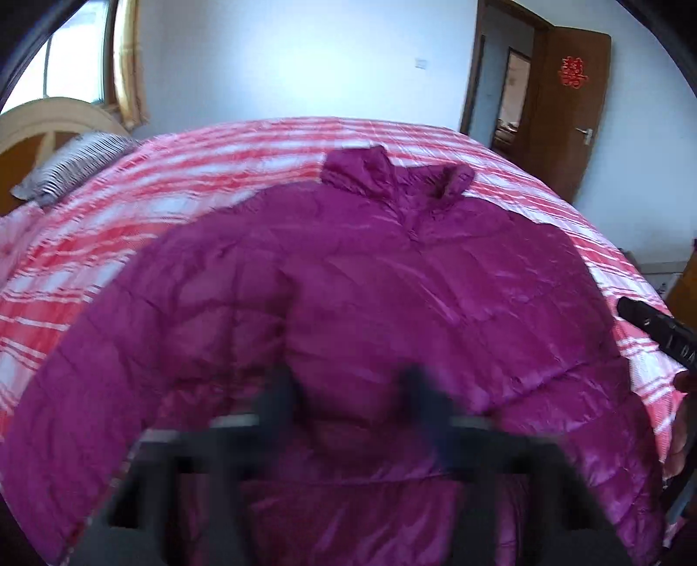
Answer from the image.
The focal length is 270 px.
depth of the spot at pixel [319, 356]:
147 mm.
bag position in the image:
Not found.
farther from viewpoint the spot at pixel [481, 237] vs the jacket seen at [501, 296]:
The spot at pixel [481, 237].
the spot at pixel [564, 393] camera range:
136 mm.
